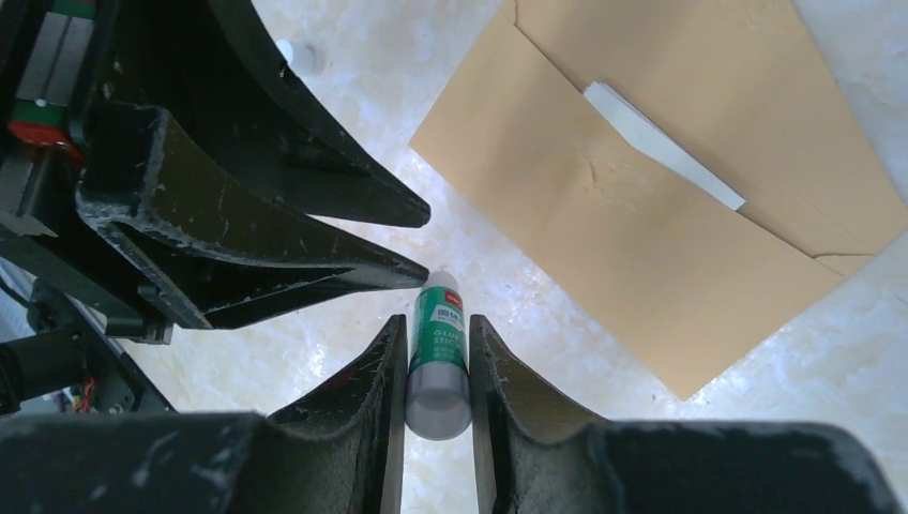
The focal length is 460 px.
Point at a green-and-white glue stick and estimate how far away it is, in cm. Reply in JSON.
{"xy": [439, 417], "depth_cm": 8.8}
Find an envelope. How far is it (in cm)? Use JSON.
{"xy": [692, 273], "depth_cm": 23.6}
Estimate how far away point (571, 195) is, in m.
0.256
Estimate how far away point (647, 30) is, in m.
0.229
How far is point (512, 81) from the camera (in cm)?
26.2
